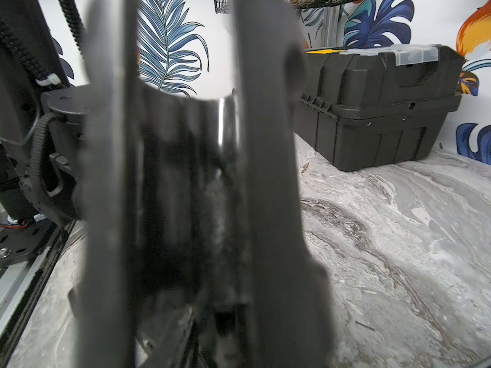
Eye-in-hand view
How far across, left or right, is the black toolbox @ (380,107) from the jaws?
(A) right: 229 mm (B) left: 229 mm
(A)
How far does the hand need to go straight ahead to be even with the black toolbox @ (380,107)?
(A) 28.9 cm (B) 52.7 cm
(A)
